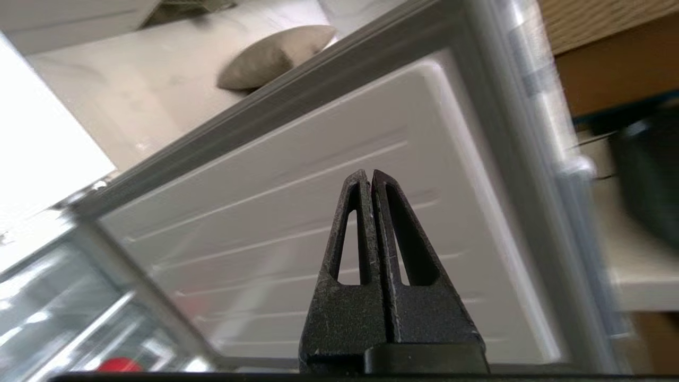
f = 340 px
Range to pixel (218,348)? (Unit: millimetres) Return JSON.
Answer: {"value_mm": 599}
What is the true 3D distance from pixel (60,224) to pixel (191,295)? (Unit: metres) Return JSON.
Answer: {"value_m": 0.215}
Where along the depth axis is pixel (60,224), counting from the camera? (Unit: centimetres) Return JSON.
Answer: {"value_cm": 50.9}
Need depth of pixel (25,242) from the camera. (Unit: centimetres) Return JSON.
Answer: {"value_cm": 47.6}
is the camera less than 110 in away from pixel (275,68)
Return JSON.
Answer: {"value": true}
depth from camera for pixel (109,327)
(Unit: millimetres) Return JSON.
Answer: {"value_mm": 565}
